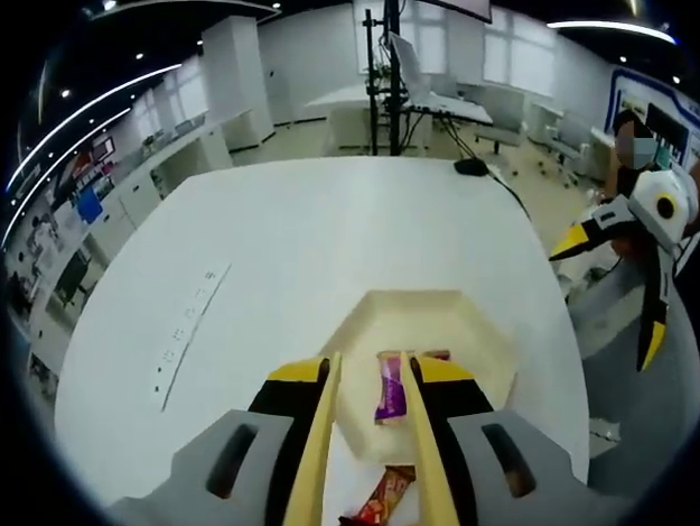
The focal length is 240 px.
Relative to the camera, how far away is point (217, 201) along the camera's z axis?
0.590m

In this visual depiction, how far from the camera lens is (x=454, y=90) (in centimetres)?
292.6

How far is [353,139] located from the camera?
2206mm

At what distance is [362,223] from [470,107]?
2.157 ft

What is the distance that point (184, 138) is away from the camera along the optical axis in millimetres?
2272

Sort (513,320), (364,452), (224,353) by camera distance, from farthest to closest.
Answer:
(224,353) > (513,320) > (364,452)

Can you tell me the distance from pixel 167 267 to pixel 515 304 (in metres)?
0.671

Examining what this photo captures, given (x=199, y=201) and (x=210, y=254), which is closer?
(x=210, y=254)

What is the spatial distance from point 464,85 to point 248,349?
4.463m

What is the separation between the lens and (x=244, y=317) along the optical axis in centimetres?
31.7

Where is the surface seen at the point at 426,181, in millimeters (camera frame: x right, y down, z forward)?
(179, -195, 518)

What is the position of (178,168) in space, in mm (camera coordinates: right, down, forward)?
(-2188, -1149, 2224)

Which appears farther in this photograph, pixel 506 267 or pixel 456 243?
pixel 456 243

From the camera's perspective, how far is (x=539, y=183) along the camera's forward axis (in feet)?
6.055

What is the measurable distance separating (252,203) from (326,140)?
9.606ft

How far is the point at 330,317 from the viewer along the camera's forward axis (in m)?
0.304

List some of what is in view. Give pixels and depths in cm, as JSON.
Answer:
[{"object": "tray", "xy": [484, 329], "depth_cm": 23.5}]

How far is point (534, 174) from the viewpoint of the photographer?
6.492ft
